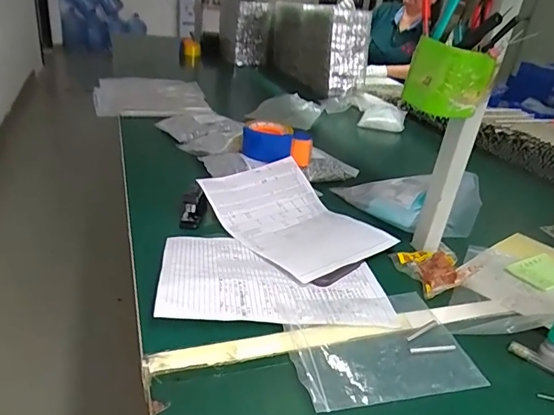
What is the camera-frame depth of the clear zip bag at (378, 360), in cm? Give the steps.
Opposite edges: (290, 353), (489, 385)
True size across the line of sight: about 22.8 cm
Size in pixels = sqrt((489 - 290)^2 + (385 - 353)^2) = 202 px
Focal length: about 440 px
Distance from the camera = focal length * true size / size in pixels = 440 * 22.8 / 202 = 49.7 cm
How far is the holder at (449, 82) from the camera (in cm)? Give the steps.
Opposite edges: (410, 68), (489, 91)
True size across the line of sight: about 10.4 cm
Size in pixels = sqrt((489 - 410)^2 + (91 - 68)^2) = 82 px
Distance from the camera = focal length * true size / size in pixels = 440 * 10.4 / 82 = 55.8 cm
